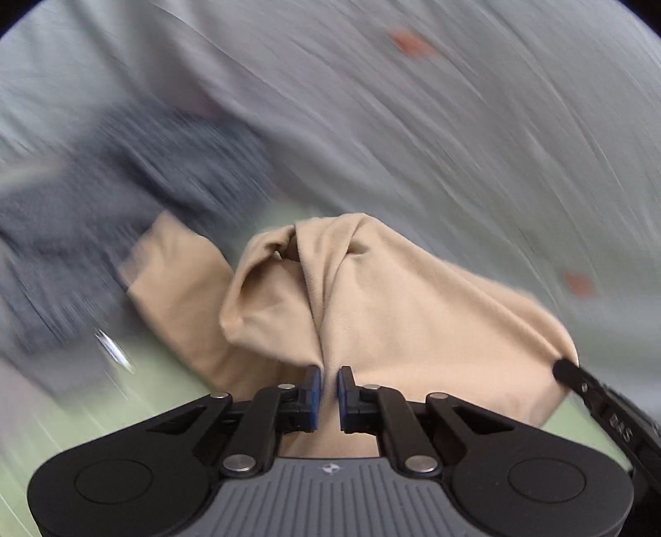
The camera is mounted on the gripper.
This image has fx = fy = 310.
Q: Which one's nearer, the dark grey cloth seen at x=123, y=198 or the spot at pixel x=289, y=102? Answer in a sentence.
A: That would be the dark grey cloth seen at x=123, y=198.
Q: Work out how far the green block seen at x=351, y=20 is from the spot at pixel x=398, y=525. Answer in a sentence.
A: I'd need a view that shows the green block, and this one doesn't.
